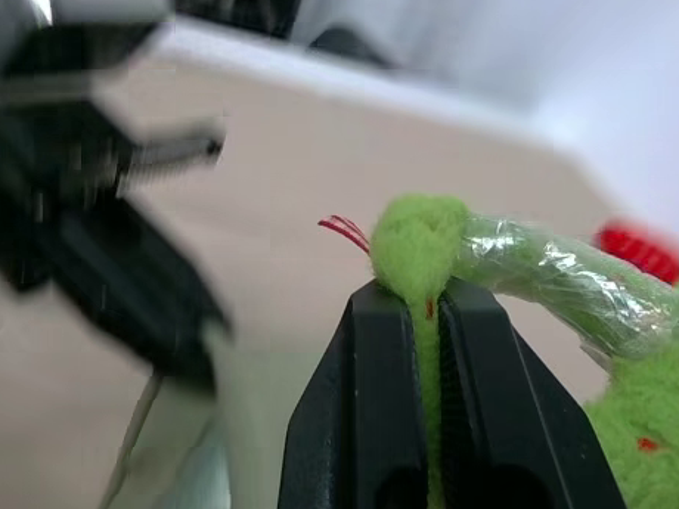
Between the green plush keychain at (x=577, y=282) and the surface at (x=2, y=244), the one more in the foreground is the green plush keychain at (x=577, y=282).
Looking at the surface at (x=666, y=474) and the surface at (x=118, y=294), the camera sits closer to the surface at (x=666, y=474).
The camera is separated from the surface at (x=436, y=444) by 7.5 cm.
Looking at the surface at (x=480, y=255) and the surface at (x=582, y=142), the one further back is the surface at (x=582, y=142).
